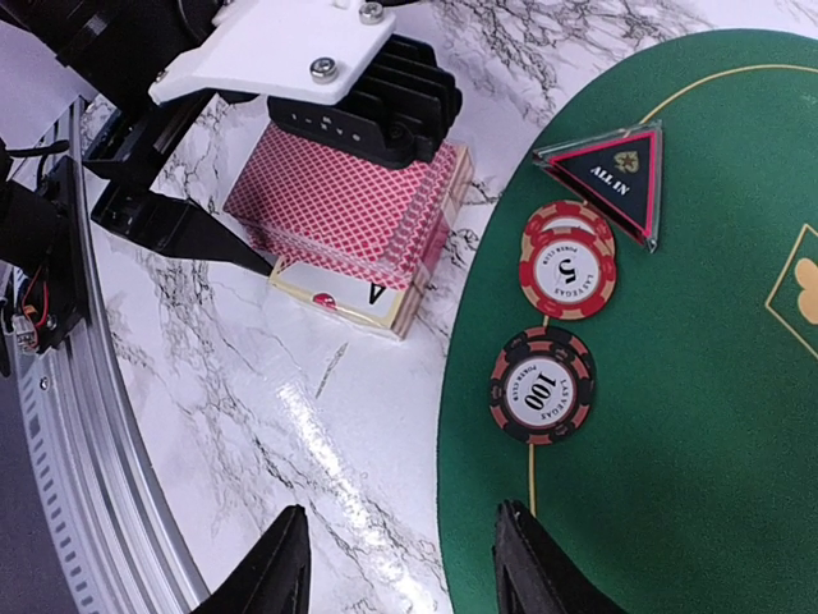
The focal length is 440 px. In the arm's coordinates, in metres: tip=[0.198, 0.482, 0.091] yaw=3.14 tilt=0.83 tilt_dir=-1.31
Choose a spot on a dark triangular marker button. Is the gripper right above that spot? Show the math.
Dark triangular marker button: pixel (611, 169)
Spot straight below the gripper: (454, 495)
Gap right in the image ≈ 0.083 m
Gap up in the image ≈ 0.133 m
Image right, in the arm's axes = (cos(yaw), sin(yaw)) = (cos(3.14), sin(3.14)) = (-1.000, 0.002)
Image up, in the arm's axes = (-sin(yaw), cos(yaw)) = (-0.002, -1.000)
Move = gap right * image right + gap up * image up = 0.083 * (-1.000, 0.002) + 0.133 * (-0.002, -1.000) = (-0.083, -0.133) m
Target = tip + move = (0.198, 0.482) + (-0.083, -0.133) = (0.115, 0.349) m
Distance to move = sqrt((-0.083)^2 + (-0.133)^2) = 0.157 m
Lined up (within 0.02 m)? 0.157 >= 0.02, so no
